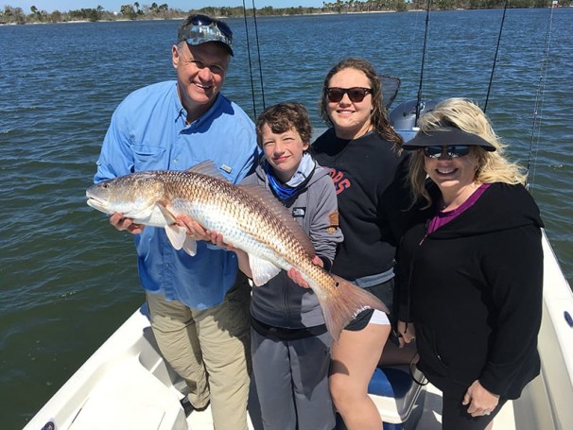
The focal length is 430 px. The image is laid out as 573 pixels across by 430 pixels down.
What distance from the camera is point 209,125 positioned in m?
3.11

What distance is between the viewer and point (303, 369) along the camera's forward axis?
9.76 ft

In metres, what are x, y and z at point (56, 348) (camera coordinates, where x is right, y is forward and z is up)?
(-3.31, 6.12, -1.92)

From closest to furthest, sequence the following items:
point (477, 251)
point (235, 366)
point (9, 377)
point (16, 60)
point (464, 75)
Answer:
point (477, 251), point (235, 366), point (9, 377), point (464, 75), point (16, 60)

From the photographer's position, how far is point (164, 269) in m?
3.23

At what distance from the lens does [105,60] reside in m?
30.5

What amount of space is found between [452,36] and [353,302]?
38907 millimetres

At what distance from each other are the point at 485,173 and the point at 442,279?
655mm

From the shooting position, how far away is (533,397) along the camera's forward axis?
3334 millimetres

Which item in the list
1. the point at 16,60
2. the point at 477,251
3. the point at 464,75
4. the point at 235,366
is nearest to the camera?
the point at 477,251

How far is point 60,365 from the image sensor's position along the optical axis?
5.84 metres

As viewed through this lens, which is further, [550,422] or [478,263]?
[550,422]

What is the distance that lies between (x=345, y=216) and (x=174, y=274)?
1.35 m

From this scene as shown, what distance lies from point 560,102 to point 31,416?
17999 millimetres

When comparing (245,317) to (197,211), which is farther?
(245,317)

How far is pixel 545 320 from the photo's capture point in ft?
11.5

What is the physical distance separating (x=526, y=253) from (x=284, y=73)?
2221 centimetres

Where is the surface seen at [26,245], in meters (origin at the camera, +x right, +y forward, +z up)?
(-5.06, 8.30, -0.59)

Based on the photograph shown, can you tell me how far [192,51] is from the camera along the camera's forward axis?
2912mm

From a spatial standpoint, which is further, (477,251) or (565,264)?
(565,264)

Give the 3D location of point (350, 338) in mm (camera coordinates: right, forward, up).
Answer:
(448, 2988, -869)

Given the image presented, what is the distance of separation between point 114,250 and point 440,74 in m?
17.8

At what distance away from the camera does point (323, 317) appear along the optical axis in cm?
284
